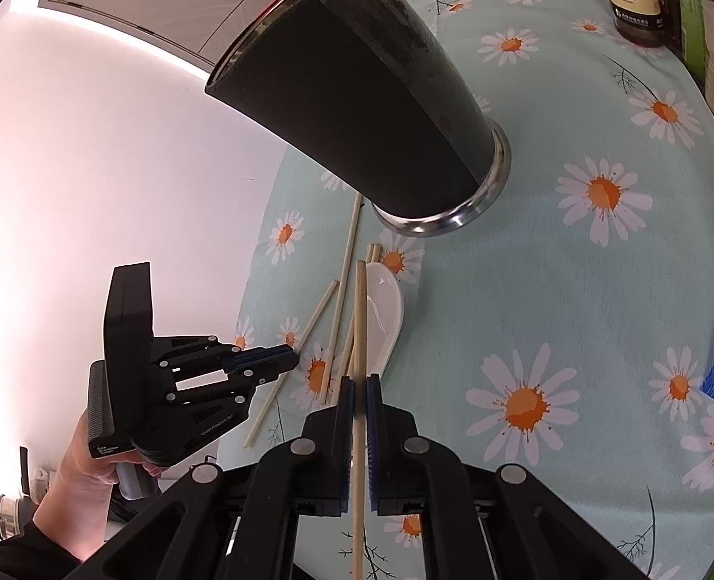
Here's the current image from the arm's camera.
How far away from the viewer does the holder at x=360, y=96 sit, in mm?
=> Around 115 mm.
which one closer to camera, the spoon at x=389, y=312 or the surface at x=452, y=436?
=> That's the surface at x=452, y=436.
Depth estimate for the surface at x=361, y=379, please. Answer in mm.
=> Estimated at 113 mm.
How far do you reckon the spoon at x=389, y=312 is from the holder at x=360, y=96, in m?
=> Approximately 0.127 m.
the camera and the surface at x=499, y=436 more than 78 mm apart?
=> yes
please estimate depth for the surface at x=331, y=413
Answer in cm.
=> Looks like 9.1 cm.
